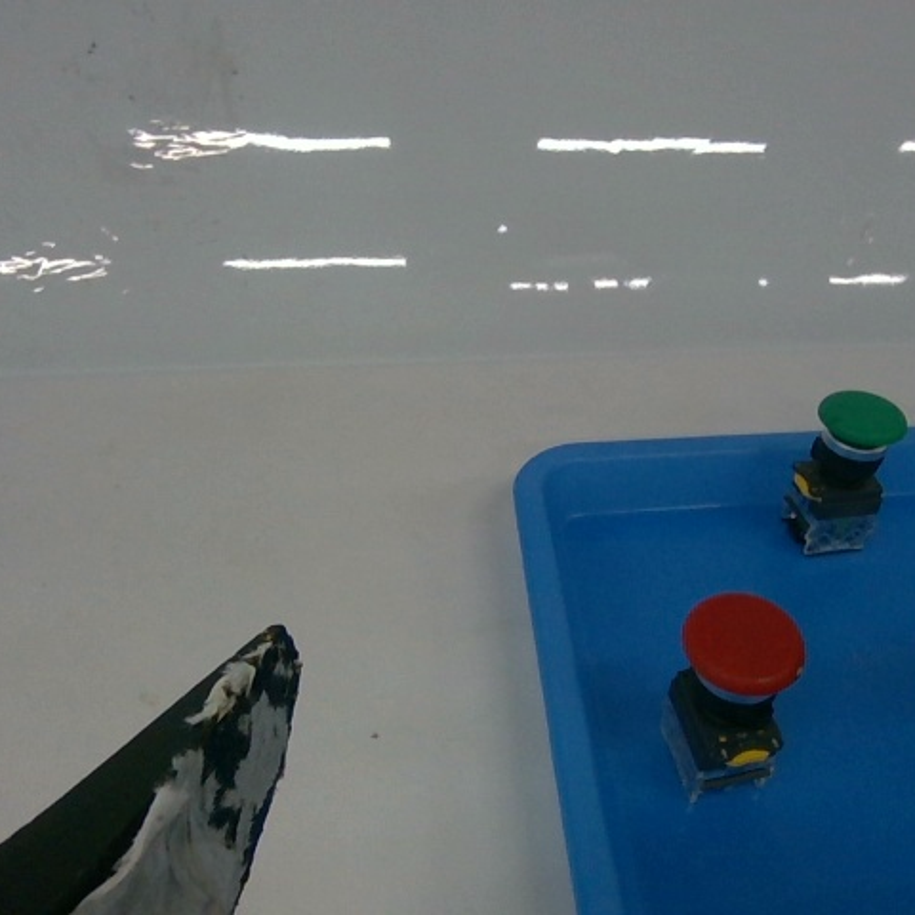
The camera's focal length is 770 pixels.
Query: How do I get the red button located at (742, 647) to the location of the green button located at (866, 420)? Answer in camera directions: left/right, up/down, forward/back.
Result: right 8.0 cm, up 7.9 cm, forward 10.1 cm
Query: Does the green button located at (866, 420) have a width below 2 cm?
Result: no
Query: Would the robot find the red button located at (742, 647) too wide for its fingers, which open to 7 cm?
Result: no
